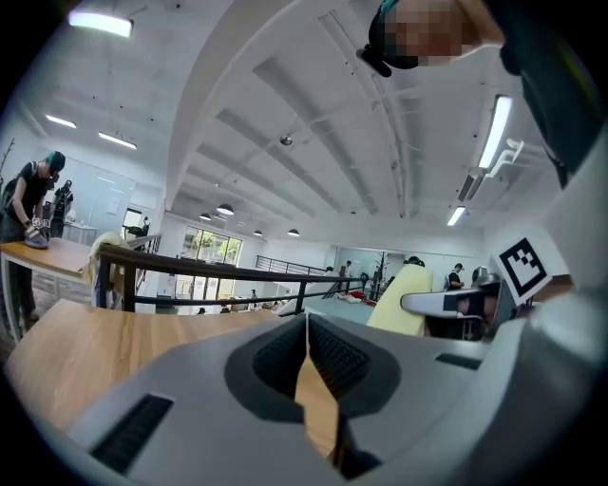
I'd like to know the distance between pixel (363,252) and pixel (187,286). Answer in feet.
As the crow flies, pixel (363,252) to pixel (187,286) is 25.9ft.

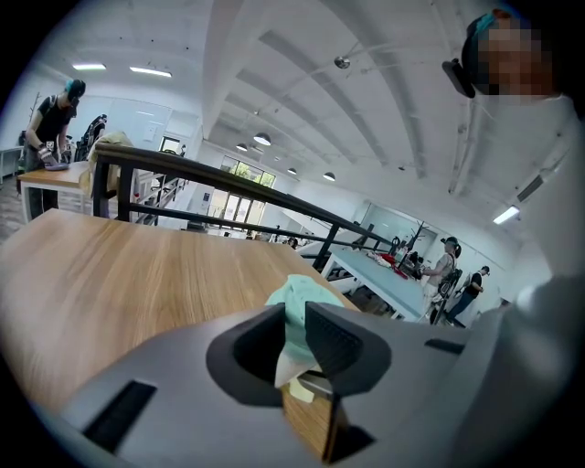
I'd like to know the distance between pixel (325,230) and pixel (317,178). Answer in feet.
As the crow flies, pixel (325,230) to pixel (317,178) is 9.1ft.

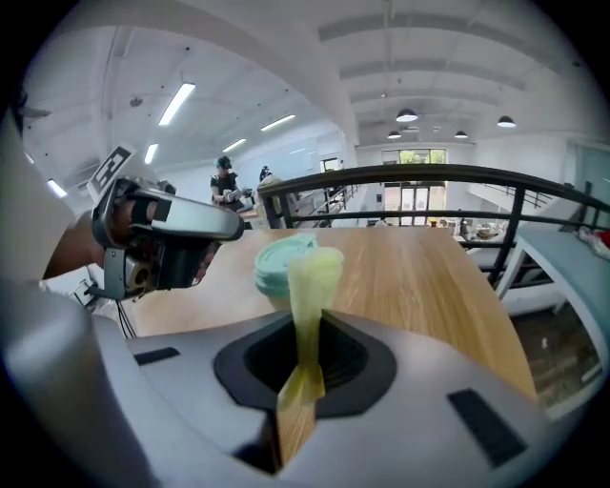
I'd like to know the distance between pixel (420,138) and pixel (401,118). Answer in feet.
As the crow flies, pixel (420,138) to pixel (401,118) is 10.2ft.

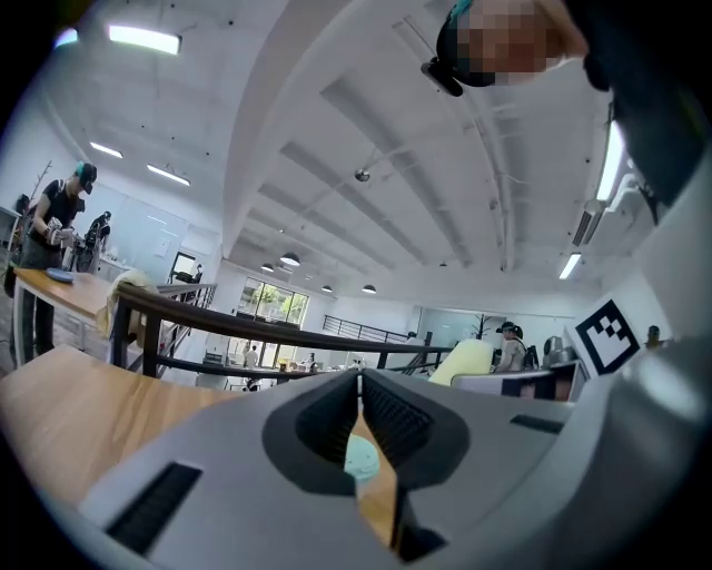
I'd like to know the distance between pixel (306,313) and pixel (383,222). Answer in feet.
As the crow flies, pixel (306,313) to pixel (383,222) is 14.9ft.

